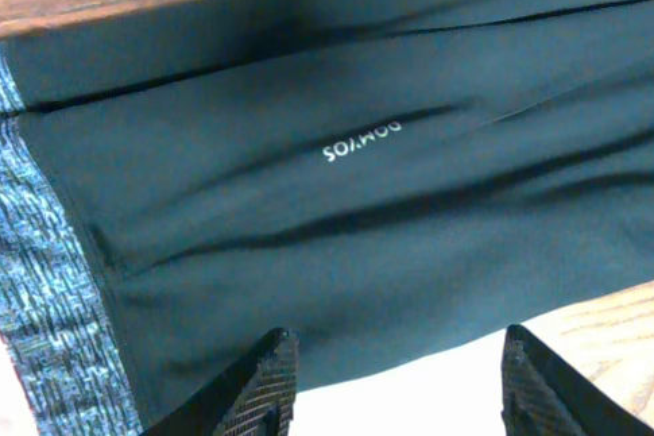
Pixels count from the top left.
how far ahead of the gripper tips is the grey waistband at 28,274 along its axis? approximately 0.078 meters
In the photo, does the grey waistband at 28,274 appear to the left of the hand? yep
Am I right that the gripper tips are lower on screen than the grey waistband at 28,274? yep
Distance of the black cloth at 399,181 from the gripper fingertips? approximately 0.133 meters
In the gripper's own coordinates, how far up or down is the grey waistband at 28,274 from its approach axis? down 0.038 meters
